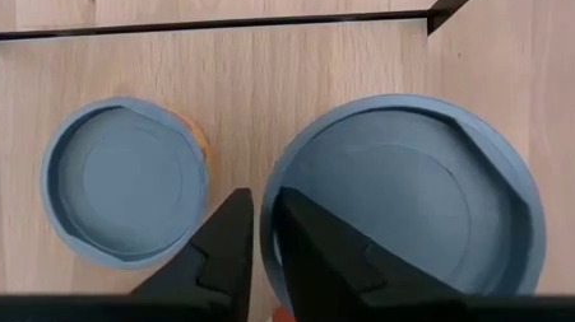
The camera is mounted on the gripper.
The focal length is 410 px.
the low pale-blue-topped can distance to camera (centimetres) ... 15.3
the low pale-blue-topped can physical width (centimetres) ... 6.1
